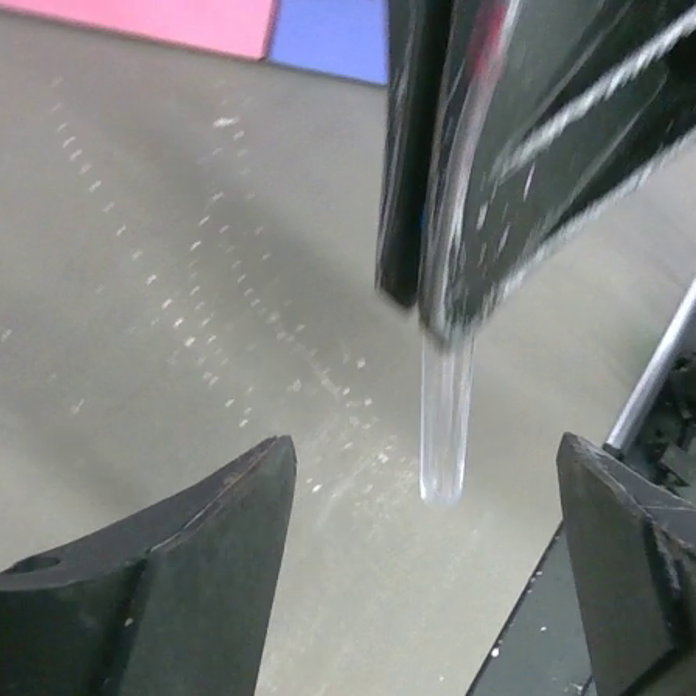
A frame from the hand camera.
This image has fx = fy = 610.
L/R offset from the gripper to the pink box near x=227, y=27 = Left: 11.3 cm.
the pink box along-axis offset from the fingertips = 28.9 cm.
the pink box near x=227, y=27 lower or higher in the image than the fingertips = Higher.
